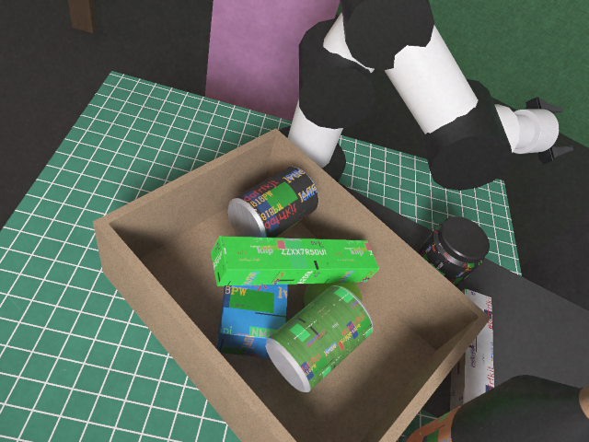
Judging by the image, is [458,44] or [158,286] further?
[458,44]

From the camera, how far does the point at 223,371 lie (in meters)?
0.469

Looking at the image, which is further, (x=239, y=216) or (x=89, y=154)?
(x=89, y=154)

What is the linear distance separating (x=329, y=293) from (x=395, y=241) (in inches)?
5.32

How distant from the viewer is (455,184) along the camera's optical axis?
663 millimetres

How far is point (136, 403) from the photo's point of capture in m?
0.546

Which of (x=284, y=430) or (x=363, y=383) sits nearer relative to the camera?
(x=284, y=430)

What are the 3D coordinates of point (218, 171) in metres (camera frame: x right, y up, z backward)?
(-0.106, 0.068, -0.642)

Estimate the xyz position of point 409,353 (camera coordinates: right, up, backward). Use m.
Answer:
(0.163, -0.188, -0.659)

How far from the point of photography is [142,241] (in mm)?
623

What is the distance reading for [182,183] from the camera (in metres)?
0.599

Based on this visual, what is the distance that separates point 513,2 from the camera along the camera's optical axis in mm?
2368

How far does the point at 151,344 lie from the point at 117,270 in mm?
106

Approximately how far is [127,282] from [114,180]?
23.4 centimetres

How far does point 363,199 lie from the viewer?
82.2 centimetres

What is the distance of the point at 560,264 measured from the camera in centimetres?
103.0

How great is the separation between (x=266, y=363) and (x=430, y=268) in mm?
248
